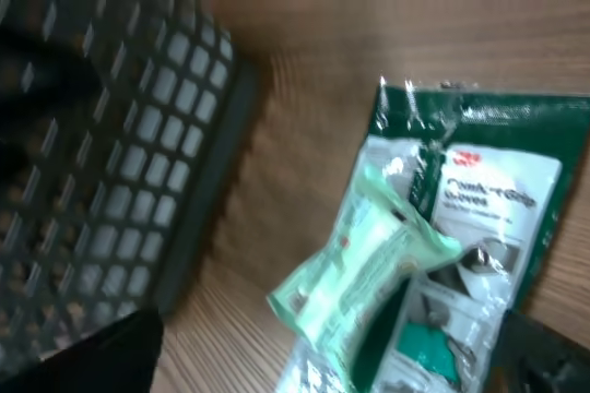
To put the grey lattice basket at 94,223 dead centre, is aiming the camera a bit more to the left the correct fix?
yes

To drag the packet at 385,245 away from the centre of the photo, which way should it be pulled, left or right?
right

